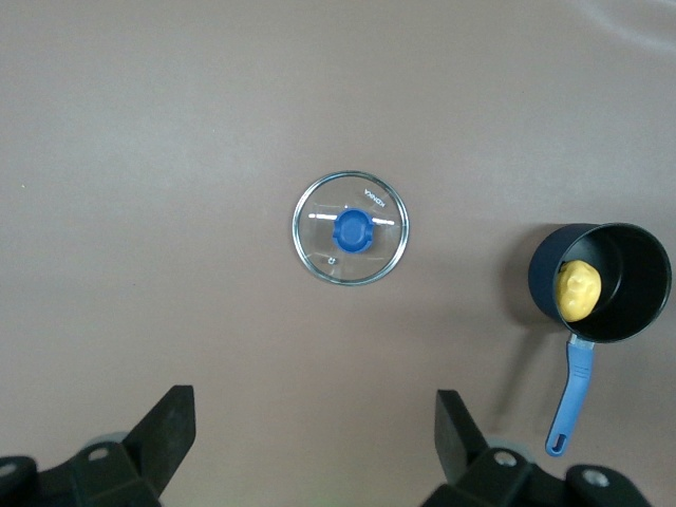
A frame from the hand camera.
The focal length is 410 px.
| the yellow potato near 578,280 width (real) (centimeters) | 6.1 |
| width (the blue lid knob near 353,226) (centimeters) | 5.3 |
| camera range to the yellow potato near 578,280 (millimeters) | 576 |
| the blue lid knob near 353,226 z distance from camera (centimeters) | 56.5 |
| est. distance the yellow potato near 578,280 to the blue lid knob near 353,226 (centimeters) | 32.8 |
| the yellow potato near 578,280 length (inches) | 3.4 |
